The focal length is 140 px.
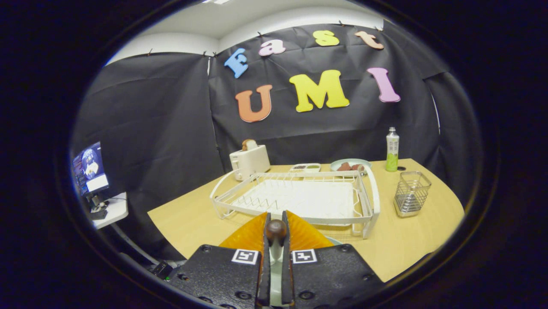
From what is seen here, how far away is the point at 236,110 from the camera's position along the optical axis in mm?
991

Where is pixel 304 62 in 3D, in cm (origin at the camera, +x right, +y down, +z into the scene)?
(18.2, -74.3, 71.0)

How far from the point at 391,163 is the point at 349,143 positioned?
341 mm

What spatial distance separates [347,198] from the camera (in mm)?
361

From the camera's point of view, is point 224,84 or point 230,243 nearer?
point 230,243

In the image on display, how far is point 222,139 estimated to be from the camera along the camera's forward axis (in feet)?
3.593

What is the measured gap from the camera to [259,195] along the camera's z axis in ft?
1.548

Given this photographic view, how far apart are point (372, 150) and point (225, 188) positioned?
0.883 m

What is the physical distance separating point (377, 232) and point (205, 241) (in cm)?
41.1

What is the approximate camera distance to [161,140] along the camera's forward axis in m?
0.662

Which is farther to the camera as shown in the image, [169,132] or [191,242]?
[169,132]

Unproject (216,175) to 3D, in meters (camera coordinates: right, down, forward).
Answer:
(-0.522, 0.169, 1.083)

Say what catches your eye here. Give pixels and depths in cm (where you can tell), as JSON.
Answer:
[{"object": "dish rack", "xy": [299, 197], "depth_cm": 42.3}, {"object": "spoon", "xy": [276, 231]}, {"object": "bottle", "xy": [392, 149], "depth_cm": 43.5}, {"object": "orange ribbed plate", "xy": [246, 236]}, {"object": "light wooden table", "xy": [192, 219], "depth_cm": 35.9}, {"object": "lit monitor", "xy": [90, 169]}]

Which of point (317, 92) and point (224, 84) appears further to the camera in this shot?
point (224, 84)

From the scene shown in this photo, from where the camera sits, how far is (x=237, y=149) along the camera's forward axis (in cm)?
106.5

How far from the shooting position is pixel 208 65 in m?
0.916

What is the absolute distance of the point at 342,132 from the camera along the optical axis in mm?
761

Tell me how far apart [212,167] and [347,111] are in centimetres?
110.2
